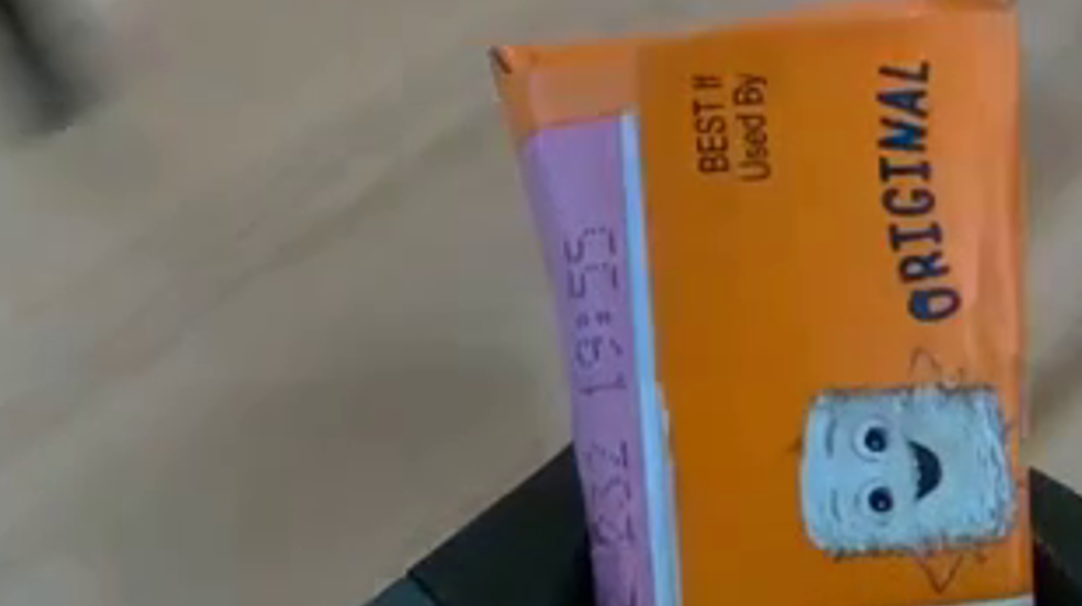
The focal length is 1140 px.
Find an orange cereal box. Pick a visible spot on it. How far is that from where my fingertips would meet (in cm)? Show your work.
Where the fingertips would meet: at (795, 492), depth ≈ 11.0 cm
Orange cereal box: at (765, 159), depth ≈ 7.6 cm
Forward = object depth − fingertip depth = 7.6 − 11.0 = -3.4 cm
Right of the fingertips ≈ -0.5 cm
Down from the fingertips ≈ -2.8 cm
Distance = √(forward² + right² + down²) = √((-3.4)² + (-0.5)² + (-2.8)²) = 4.4 cm
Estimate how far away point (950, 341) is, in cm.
7.5
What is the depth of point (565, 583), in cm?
7.5
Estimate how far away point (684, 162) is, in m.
0.08
